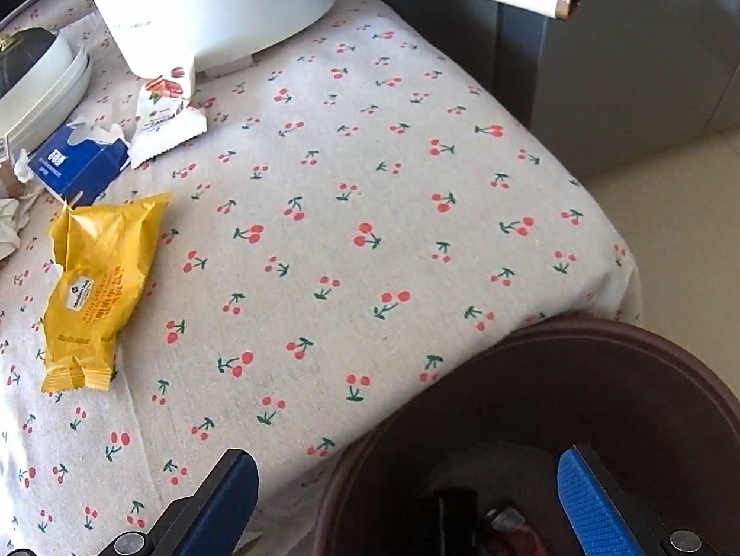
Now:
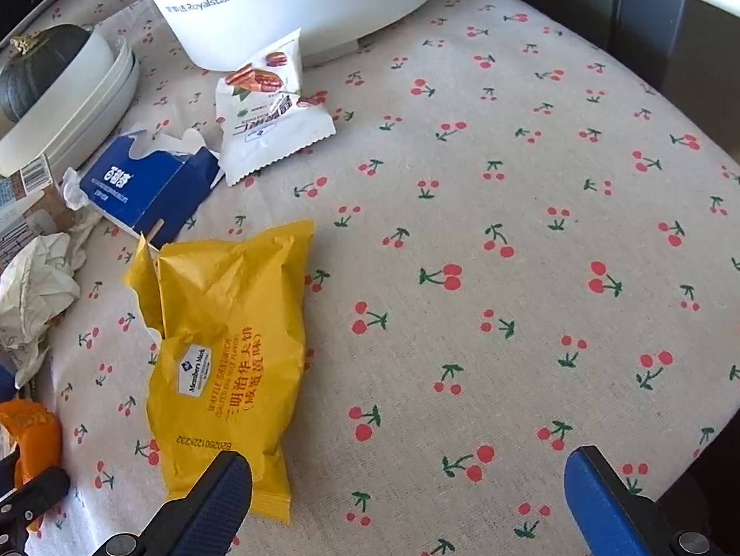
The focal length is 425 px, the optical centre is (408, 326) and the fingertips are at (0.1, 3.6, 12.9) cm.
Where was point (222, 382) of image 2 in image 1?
[95, 303]
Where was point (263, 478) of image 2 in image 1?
[97, 356]
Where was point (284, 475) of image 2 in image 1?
[111, 356]
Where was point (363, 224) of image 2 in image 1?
[209, 197]
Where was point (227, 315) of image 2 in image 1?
[108, 258]
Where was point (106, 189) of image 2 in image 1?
[48, 167]
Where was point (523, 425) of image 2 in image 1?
[277, 338]
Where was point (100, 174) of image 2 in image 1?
[46, 155]
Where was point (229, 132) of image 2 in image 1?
[140, 128]
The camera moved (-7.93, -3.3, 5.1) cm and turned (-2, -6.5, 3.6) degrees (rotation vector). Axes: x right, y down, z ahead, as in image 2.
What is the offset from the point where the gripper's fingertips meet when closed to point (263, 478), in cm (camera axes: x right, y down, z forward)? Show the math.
In image 1: (97, 356)
Lens distortion: large, but it has little effect on this depth
Corrected for the turn = (97, 356) rotated by (2, 6.5, -3.6) degrees = (168, 356)
Disparity in y = 356 - 478 = -122 px
Pixels from centre = 356 - 326 = 30 px
Depth = (focal length × move down - pixels from centre × move ahead) / disparity = (425 × (-3.3) - 30 × 5.1) / (-122) = (-1402.5 - 153) / (-122) = -1555.5 / (-122) = 12.8 cm
Right of the camera ≈ -4.7 cm
Down from the camera ≈ 5.0 cm
From the fingertips = (right, down, depth) - fingertips = (-4.7, 5.0, 12.8) - (0.1, 3.6, 12.9) = (-4.8, 1.4, -0.1) cm
Would the fingertips close on that exact spot? maybe
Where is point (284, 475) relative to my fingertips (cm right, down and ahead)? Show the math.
In image 1: (111, 356)
Lens distortion: large, but it has little effect on this depth
Corrected for the turn = (111, 356) rotated by (2, 6.5, -3.6) degrees = (180, 355)
Disparity in y = 355 - 475 = -120 px
Pixels from centre = 355 - 326 = 29 px
Depth = (focal length × move down - pixels from centre × move ahead) / disparity = (425 × (-3.3) - 29 × 5.1) / (-120) = (-1402.5 - 147.9) / (-120) = -1550.4 / (-120) = 12.9 cm
Right of the camera ≈ -4.1 cm
Down from the camera ≈ 4.9 cm
From the fingertips = (right, down, depth) - fingertips = (-4.1, 4.9, 12.9) - (0.1, 3.6, 12.9) = (-4.2, 1.3, 0.0) cm
Would the fingertips close on that exact spot? maybe
